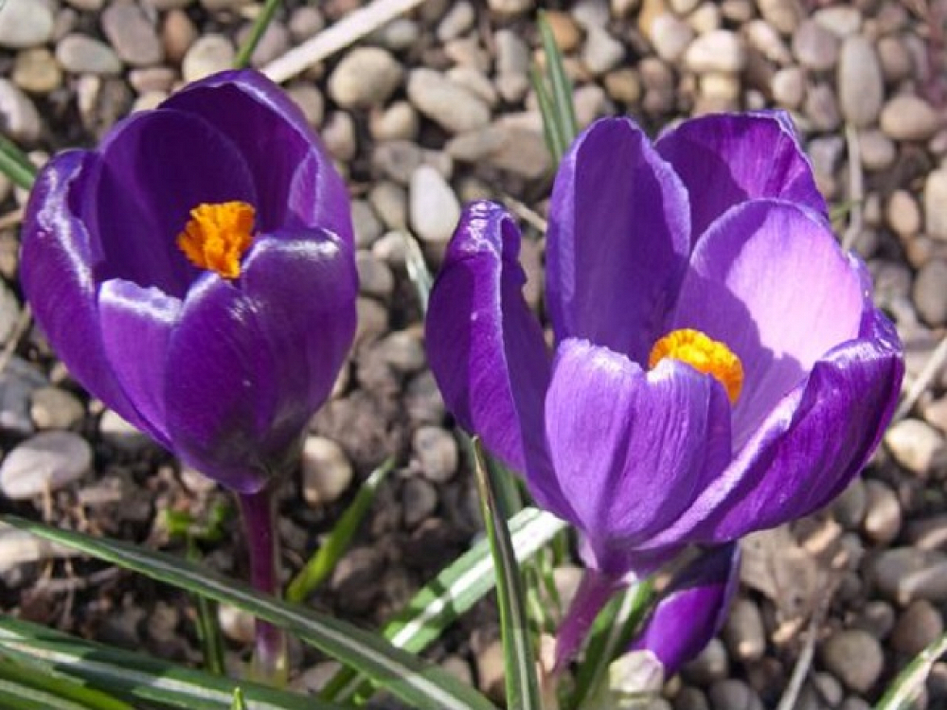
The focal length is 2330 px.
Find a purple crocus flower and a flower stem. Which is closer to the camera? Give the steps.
Purple crocus flower: at (670, 341), depth ≈ 29.1 cm
Flower stem: at (264, 583), depth ≈ 33.1 cm
Depths: 29.1 < 33.1
Closer to the camera: purple crocus flower
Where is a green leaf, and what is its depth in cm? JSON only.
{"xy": [453, 594], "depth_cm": 33.1}
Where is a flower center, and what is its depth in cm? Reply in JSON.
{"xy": [702, 358], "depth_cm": 28.7}
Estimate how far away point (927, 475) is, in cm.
40.3
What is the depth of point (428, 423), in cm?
38.8
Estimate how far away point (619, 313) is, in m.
0.30
